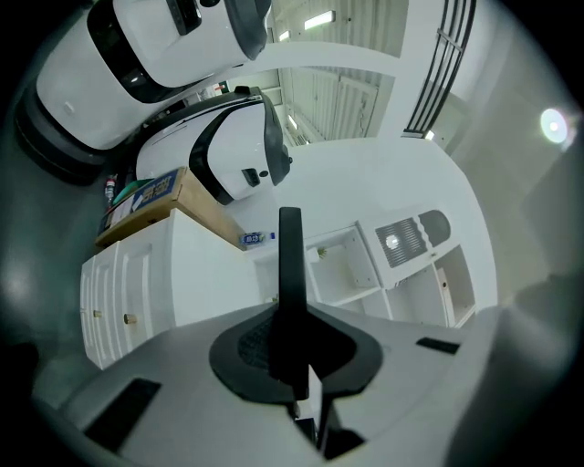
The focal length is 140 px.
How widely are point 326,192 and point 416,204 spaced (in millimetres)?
635

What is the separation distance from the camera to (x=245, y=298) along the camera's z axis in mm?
427

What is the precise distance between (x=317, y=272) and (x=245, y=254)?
398mm

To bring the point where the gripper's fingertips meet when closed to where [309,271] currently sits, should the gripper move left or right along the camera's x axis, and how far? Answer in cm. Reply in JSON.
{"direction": "right", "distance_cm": 6.0}

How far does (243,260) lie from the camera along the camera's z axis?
51.7 cm

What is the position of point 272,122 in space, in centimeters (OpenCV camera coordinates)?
(-9.8, -56.1, 58.7)

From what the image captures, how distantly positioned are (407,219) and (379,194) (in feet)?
1.849

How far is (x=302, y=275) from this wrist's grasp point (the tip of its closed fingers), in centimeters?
2.3

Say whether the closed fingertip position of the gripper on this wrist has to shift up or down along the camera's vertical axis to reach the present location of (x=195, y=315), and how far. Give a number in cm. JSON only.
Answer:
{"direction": "down", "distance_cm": 9.2}

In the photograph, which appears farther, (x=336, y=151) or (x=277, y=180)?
(x=336, y=151)

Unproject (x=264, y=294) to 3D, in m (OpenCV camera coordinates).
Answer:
(-0.134, 0.299, 0.630)

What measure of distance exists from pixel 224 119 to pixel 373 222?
86.3 cm

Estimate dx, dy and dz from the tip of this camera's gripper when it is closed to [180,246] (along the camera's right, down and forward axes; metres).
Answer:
(-0.211, -0.028, 0.101)

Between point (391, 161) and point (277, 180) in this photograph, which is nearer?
point (277, 180)

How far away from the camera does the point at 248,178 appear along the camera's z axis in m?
0.739

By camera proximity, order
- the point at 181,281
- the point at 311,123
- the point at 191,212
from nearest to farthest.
the point at 181,281
the point at 191,212
the point at 311,123

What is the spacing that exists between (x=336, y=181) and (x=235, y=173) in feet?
2.652

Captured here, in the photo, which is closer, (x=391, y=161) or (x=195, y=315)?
(x=195, y=315)

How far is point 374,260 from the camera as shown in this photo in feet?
1.614

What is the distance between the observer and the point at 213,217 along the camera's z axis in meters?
0.516

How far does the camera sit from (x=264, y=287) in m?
0.662

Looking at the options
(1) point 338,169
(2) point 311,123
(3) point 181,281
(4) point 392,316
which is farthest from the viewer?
(2) point 311,123

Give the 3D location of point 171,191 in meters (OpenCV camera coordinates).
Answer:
(-0.360, -0.125, 0.325)

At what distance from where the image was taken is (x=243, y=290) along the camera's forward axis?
1.409 feet

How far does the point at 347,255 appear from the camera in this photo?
2.346 ft

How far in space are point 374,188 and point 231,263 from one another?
1.205 m

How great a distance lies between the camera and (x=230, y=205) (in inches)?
41.35
